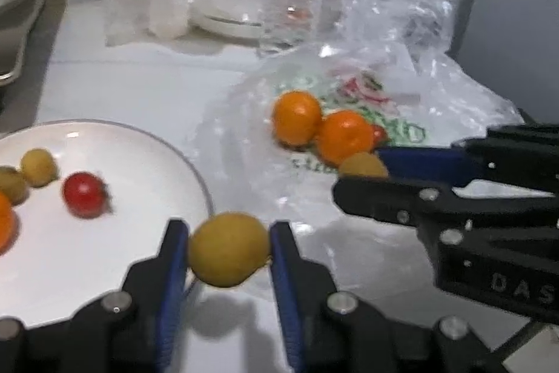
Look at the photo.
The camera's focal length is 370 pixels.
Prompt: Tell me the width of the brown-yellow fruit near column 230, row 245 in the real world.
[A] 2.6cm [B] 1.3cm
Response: A

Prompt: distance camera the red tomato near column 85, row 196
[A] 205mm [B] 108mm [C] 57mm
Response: A

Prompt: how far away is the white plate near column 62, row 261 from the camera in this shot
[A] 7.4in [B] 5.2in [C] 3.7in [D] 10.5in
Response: A

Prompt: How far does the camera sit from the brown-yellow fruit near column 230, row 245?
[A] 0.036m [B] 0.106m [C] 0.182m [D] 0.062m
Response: B

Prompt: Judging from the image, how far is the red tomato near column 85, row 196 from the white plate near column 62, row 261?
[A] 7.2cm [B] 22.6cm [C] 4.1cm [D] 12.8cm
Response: C

